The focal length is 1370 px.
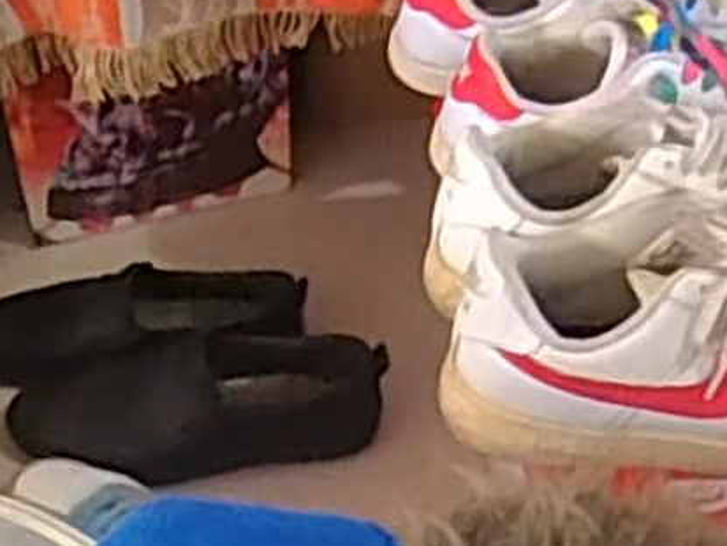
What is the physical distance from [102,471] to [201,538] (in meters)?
0.59

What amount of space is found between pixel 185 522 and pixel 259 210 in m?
0.77

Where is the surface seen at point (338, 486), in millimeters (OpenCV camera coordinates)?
(-17, 140, 897)

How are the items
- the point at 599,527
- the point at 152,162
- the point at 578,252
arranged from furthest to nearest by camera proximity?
the point at 152,162 > the point at 578,252 > the point at 599,527

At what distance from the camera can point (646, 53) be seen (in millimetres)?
746

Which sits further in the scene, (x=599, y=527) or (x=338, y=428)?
(x=338, y=428)

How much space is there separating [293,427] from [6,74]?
0.30 m

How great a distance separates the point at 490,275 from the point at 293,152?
42.2 cm

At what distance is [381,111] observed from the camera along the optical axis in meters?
1.04

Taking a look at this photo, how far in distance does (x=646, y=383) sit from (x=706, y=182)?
11.0cm

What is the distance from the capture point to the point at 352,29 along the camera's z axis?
899 millimetres

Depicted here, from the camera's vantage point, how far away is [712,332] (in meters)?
0.62

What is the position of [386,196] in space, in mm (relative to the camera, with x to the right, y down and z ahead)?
(16, -58, 1054)

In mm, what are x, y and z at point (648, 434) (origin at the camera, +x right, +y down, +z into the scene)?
(130, 74, 650)

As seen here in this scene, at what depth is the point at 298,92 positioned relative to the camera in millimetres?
1018

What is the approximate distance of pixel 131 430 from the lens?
2.874 feet

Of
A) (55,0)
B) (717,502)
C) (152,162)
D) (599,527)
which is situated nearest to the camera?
(599,527)

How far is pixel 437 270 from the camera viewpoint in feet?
2.36

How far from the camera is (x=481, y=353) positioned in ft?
2.10

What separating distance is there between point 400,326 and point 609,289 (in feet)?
1.21

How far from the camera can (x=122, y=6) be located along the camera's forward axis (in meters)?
0.81

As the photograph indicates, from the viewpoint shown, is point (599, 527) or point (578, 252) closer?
point (599, 527)

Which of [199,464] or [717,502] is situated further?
[199,464]
